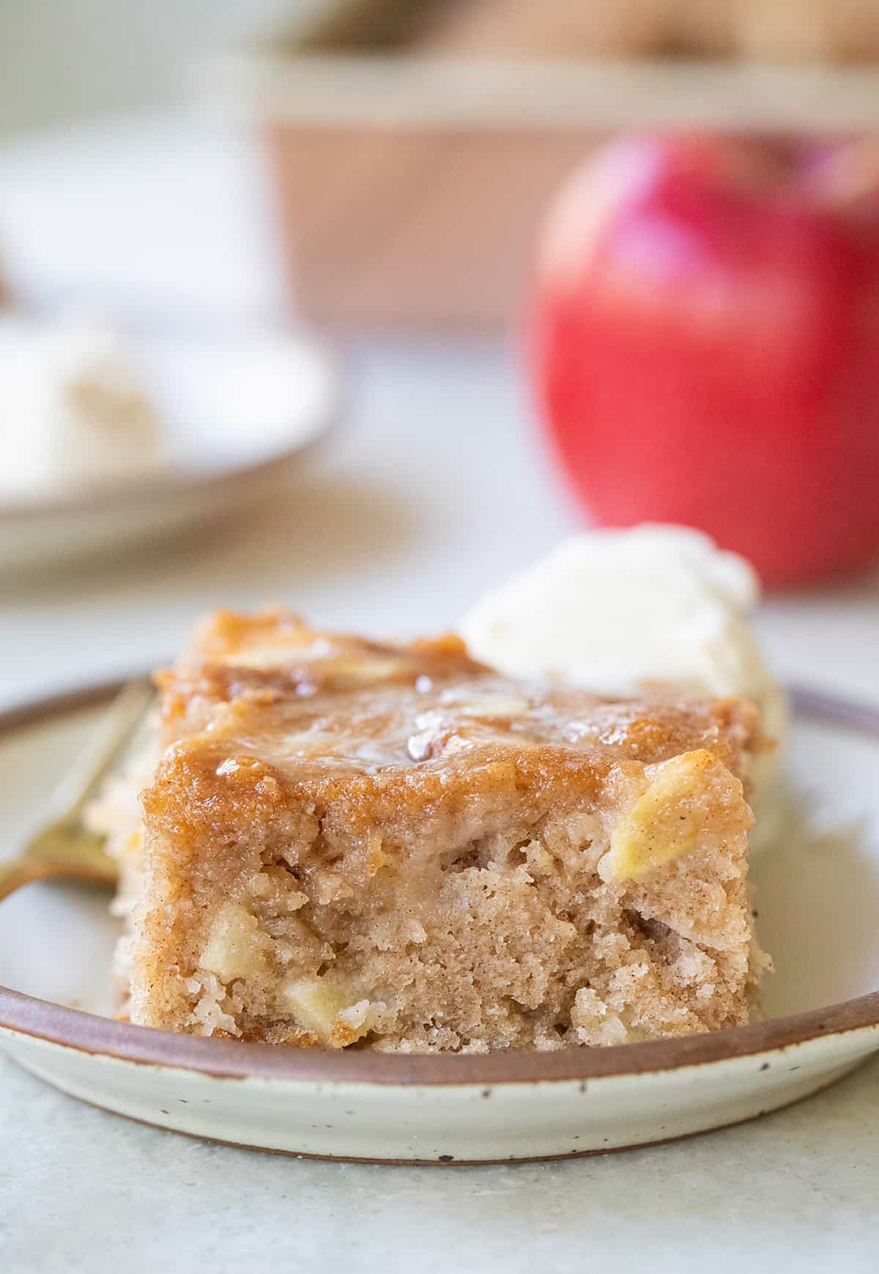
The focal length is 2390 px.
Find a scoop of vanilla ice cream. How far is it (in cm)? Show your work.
Position in the image: (637, 627)
Edge pixels: (505, 583), (782, 693)
Size in the image = sqrt((782 - 505)^2 + (693 - 583)^2) = 298 px
Actual size: about 4.2 cm
Distance = focal length * actual size / size in the image = 2390 * 4.2 / 298 = 33.7 cm
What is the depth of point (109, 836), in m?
0.32
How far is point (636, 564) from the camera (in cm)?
34.7
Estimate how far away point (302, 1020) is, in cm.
27.3
